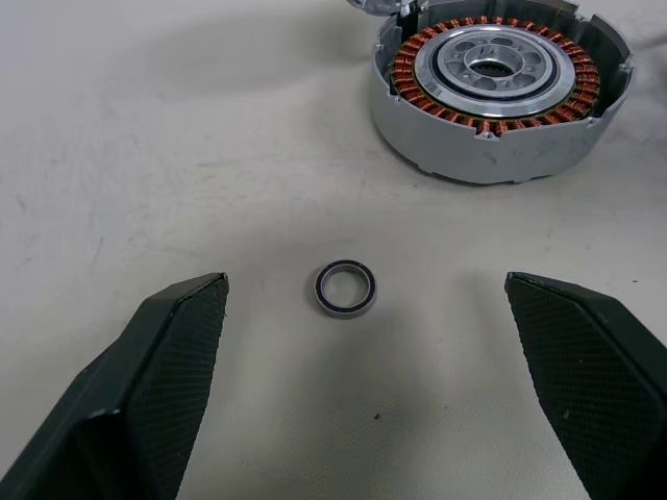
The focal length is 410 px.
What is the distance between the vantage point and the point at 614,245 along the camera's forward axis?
13.3cm

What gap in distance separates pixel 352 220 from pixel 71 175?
0.12 meters

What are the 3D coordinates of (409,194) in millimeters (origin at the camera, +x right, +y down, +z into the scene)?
(28, -21, 152)

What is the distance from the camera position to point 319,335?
0.403ft

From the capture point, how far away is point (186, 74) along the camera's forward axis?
0.21 meters

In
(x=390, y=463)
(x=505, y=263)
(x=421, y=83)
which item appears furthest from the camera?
(x=421, y=83)

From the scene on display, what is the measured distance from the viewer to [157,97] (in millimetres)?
197

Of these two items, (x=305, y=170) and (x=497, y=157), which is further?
(x=305, y=170)

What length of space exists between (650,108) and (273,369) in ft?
0.60

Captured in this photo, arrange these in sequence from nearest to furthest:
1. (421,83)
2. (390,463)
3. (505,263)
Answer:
(390,463) < (505,263) < (421,83)

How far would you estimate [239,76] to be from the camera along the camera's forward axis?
0.659 ft

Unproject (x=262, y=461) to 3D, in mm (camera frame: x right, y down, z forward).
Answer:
(-18, 54, 104)

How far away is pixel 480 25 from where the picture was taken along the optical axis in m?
0.17

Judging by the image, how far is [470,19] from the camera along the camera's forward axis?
176 mm

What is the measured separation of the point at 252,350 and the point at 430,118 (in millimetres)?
94

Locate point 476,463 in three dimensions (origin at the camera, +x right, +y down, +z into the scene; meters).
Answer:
(0.036, 0.052, 0.100)

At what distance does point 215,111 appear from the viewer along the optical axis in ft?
0.61

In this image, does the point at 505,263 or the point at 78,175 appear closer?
the point at 505,263

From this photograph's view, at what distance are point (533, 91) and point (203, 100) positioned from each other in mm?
142

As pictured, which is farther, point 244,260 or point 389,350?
point 244,260

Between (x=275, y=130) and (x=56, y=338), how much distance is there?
0.11 meters

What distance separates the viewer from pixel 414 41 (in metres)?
0.17
